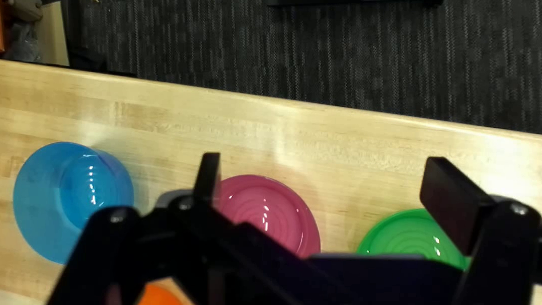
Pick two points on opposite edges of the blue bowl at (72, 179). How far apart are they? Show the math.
True size ≈ 12.1 cm
Edges: (21, 231), (110, 155)
Apparent size = √((110 − 21)² + (231 − 155)²) = 117 px
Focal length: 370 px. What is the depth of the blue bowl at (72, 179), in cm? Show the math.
Distance from the camera = focal length × true size ÷ apparent size = 370 × 12.1 ÷ 117 = 38.3 cm
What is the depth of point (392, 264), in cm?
9.2
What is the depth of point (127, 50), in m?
1.446
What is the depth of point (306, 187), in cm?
36.3
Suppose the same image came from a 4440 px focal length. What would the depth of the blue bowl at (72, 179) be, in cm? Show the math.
Distance from the camera = focal length × true size ÷ apparent size = 4440 × 12.1 ÷ 117 = 459.2 cm
